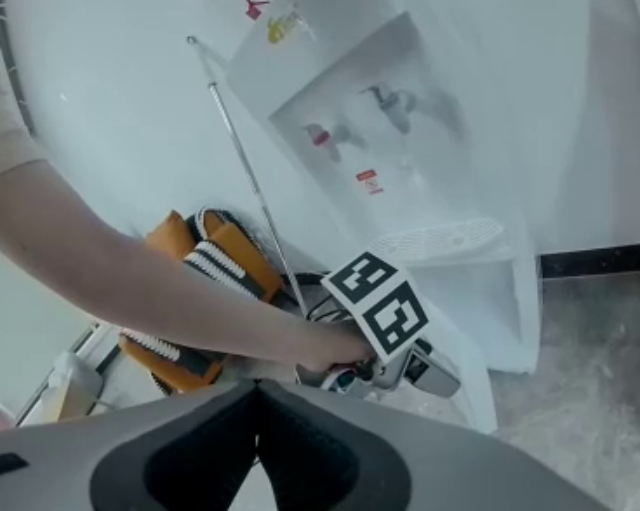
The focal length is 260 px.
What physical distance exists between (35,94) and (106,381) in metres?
2.952

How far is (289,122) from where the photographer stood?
0.370 meters

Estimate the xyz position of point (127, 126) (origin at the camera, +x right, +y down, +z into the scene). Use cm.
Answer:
(-95.0, -68.2, 102.7)

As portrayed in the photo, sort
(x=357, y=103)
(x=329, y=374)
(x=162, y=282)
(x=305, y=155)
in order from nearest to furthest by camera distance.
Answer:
(x=162, y=282) < (x=329, y=374) < (x=357, y=103) < (x=305, y=155)

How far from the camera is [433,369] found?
268 mm

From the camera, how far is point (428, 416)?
0.621 m

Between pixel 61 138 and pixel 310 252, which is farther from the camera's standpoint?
pixel 61 138

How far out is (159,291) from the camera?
7.63 inches

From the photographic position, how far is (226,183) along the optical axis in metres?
1.043

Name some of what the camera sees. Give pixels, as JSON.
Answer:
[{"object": "white water dispenser", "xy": [366, 103]}]

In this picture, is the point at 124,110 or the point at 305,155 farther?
the point at 124,110

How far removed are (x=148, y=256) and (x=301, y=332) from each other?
0.165 meters

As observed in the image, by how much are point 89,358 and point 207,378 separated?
2775 millimetres

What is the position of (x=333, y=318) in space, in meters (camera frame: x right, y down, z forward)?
(0.015, 0.068, 0.282)

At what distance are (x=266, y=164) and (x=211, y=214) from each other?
1.348 feet

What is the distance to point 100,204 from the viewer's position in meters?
2.279

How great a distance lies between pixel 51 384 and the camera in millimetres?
1863

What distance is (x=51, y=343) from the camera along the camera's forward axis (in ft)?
6.768
